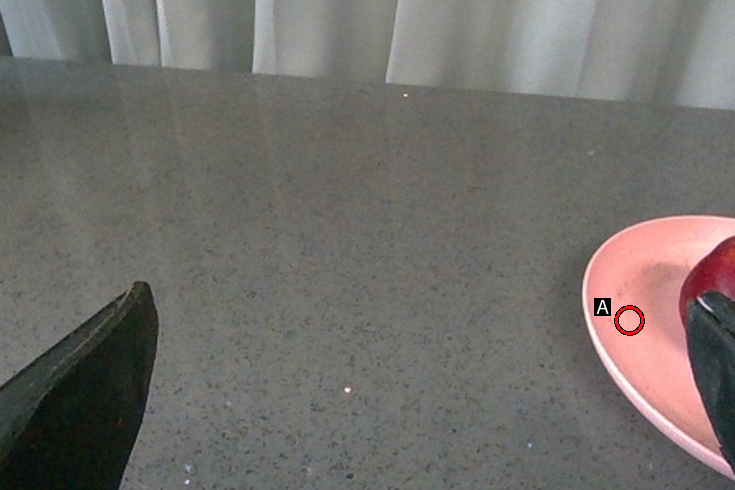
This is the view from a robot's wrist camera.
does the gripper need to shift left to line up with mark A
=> No.
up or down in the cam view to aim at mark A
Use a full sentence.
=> As shown by the wrist cam, the gripper reaches mark A in aim by moving down.
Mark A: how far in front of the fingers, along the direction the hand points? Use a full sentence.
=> The along-axis distance from the fingertips to mark A works out to 9.6 inches.
